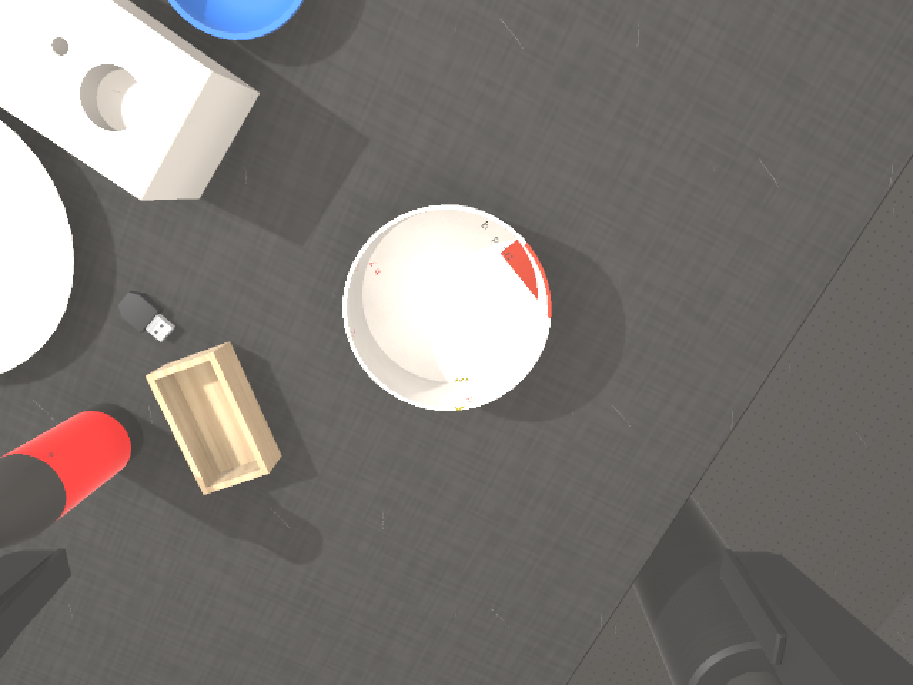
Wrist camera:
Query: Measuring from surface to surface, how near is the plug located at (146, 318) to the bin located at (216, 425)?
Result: 14 millimeters.
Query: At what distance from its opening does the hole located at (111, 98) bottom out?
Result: 13 millimeters.
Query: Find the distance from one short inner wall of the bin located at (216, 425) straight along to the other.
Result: 72 millimeters.
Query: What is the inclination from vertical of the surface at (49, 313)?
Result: 72 deg.
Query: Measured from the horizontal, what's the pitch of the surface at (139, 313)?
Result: 0 deg.
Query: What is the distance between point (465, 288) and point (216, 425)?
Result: 178 millimeters.
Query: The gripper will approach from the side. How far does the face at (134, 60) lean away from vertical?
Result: 90 deg.
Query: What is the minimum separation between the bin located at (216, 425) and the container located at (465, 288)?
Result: 82 millimeters.
